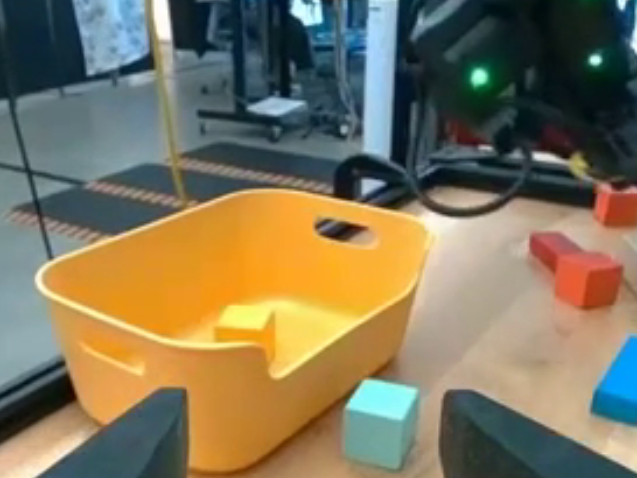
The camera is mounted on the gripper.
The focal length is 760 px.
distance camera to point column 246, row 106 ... 15.4 feet.
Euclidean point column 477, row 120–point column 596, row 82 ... 0.3 feet.
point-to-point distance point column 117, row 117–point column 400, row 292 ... 16.5 feet.
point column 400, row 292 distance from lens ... 1.5 feet.
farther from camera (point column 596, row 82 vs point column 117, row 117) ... Point column 117, row 117.
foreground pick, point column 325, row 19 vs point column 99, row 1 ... Point column 325, row 19.
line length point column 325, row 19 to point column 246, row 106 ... 2.4 feet.
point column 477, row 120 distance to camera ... 1.7 feet.
